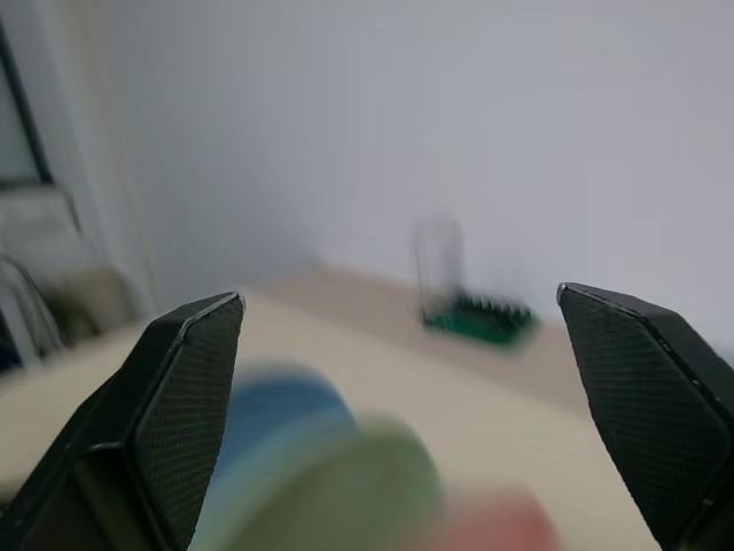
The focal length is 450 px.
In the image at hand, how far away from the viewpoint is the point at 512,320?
657mm

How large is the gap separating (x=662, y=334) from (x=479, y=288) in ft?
2.327

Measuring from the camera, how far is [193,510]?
71mm

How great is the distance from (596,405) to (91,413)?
0.282 ft

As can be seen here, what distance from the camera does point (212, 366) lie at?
80mm

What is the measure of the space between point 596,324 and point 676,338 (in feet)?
0.057

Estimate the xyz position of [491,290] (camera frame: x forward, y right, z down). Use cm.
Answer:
(75.0, 21.3, 2.5)

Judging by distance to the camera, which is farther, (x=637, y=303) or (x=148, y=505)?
(x=637, y=303)

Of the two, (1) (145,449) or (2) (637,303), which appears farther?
(2) (637,303)

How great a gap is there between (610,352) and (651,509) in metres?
0.025

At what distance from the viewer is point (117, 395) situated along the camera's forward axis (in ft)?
0.197

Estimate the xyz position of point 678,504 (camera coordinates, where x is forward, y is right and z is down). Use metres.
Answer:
(0.065, 0.046, 0.033)

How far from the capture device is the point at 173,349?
6.8 centimetres

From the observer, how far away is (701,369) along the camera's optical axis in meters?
0.063

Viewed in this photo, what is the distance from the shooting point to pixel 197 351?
2.92 inches

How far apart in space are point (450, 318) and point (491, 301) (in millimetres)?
88

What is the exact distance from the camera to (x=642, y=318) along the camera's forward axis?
0.074 metres

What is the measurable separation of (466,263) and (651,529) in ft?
2.321

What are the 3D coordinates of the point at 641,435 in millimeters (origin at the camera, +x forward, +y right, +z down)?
(73, 45, 26)

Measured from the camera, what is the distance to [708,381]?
0.201 feet
